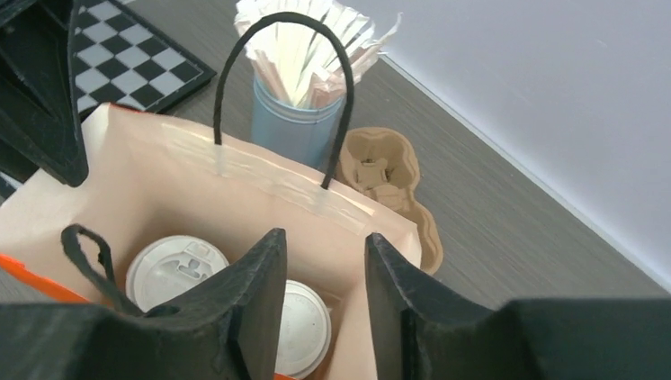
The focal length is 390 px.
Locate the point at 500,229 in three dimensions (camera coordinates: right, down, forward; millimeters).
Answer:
(252, 60, 593)

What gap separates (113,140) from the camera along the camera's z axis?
250 millimetres

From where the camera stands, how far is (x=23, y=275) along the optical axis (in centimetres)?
19.7

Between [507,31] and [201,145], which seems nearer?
[201,145]

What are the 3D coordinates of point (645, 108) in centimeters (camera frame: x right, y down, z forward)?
(41.3, -10.8, 51.7)

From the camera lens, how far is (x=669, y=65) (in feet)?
1.560

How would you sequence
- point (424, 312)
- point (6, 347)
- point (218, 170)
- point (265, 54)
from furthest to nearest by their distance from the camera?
point (265, 54) → point (218, 170) → point (424, 312) → point (6, 347)

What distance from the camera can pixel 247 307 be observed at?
80mm

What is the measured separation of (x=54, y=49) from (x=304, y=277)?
261mm

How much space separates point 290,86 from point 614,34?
1.387 ft

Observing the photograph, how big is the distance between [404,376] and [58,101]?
22.8 centimetres

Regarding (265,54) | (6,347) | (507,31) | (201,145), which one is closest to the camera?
(6,347)

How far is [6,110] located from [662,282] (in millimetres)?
825

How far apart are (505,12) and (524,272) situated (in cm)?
38.0

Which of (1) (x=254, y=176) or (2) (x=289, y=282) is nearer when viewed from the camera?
(1) (x=254, y=176)

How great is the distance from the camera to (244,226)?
34.1 centimetres

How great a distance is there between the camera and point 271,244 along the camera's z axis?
12.6 cm

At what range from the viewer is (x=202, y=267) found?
345mm

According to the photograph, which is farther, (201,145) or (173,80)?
(173,80)

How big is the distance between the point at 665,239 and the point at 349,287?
0.551 meters

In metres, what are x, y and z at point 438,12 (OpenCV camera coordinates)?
(0.168, -0.290, 0.636)

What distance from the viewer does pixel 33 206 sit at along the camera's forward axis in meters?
0.212

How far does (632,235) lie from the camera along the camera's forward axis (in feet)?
2.054
